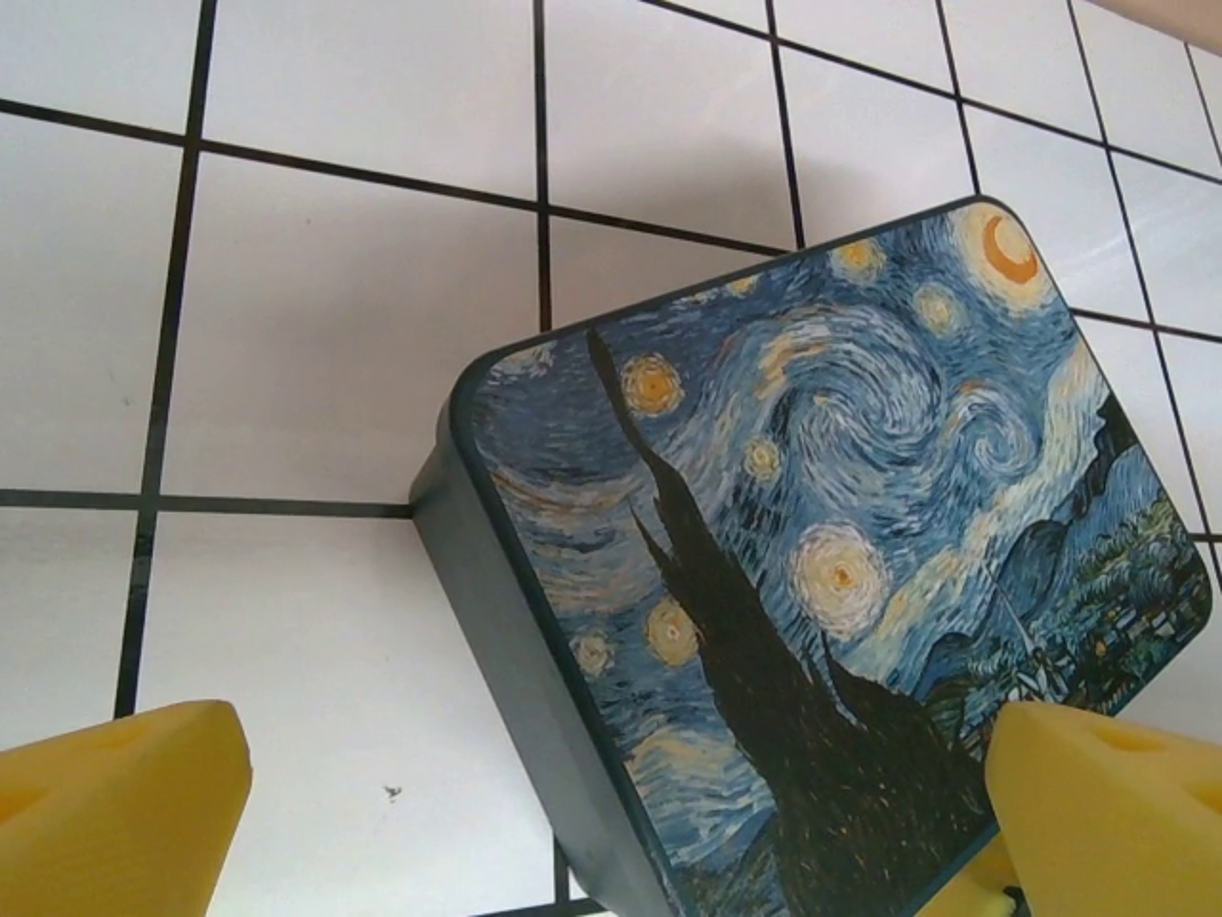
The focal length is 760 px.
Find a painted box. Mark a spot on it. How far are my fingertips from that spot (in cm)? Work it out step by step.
Where the fingertips would meet: at (618, 737), depth ≈ 9.4 cm
Painted box: at (800, 533), depth ≈ 15.3 cm
Ahead = object depth - fingertip depth = 15.3 - 9.4 = 5.9 cm
Right of the fingertips ≈ 3.8 cm
Down from the fingertips ≈ -2.0 cm
Distance = √(ahead² + right² + down²) = √(5.9² + 3.8² + (-2.0)²) = 7.3 cm
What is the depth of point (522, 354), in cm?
14.0
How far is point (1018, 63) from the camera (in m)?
0.366
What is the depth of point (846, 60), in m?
0.318
